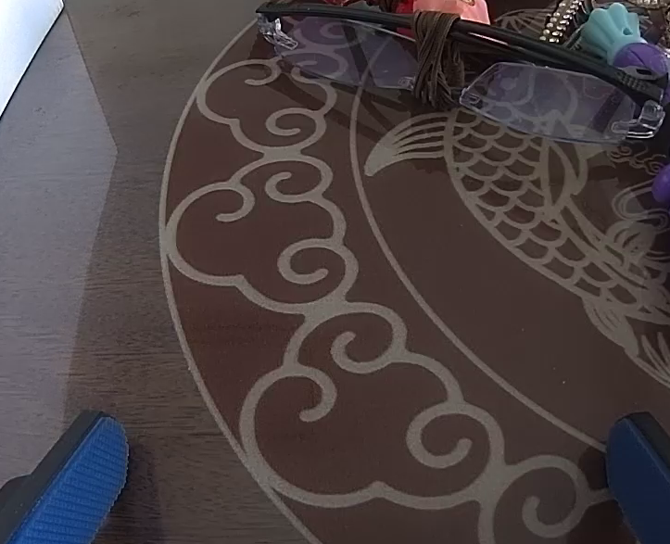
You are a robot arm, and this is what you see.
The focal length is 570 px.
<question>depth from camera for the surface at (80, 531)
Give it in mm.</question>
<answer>85mm</answer>
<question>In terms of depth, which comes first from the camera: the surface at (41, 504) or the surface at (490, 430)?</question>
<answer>The surface at (41, 504)</answer>
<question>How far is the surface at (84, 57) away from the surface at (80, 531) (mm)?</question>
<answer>167mm</answer>
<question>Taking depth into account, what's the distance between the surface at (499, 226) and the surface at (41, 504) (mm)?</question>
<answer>114mm</answer>
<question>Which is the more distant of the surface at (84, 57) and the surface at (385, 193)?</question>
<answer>The surface at (84, 57)</answer>
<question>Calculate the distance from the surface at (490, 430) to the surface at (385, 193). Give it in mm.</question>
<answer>64mm</answer>
